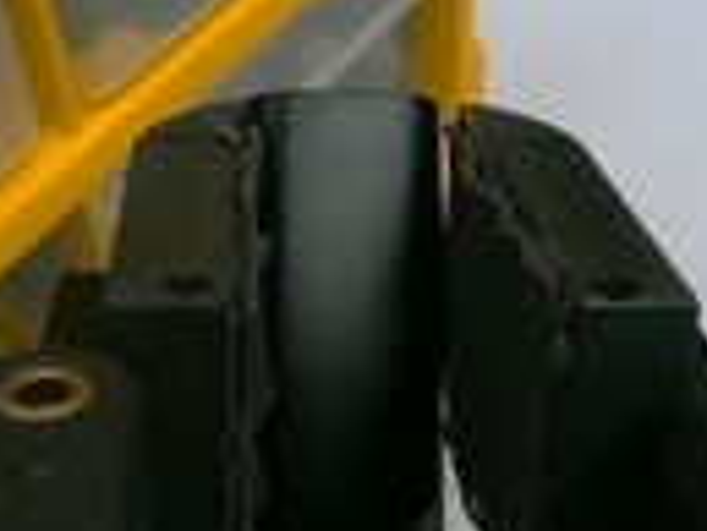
What depth would a depth sensor at the camera report for the spot at (578, 227)? -> Relative to the camera, the spot at (578, 227) sits at a depth of 85 mm.
I'd like the distance from the camera to the spot at (232, 166). -> Along the camera's viewing axis, the spot at (232, 166) is 93 mm out.
Give me the range from the camera to the spot at (556, 418). -> The spot at (556, 418) appears at a camera distance of 79 mm.
Along the viewing direction, how far away is the spot at (671, 451)? -> In this image, the depth of the spot at (671, 451) is roughly 77 mm.
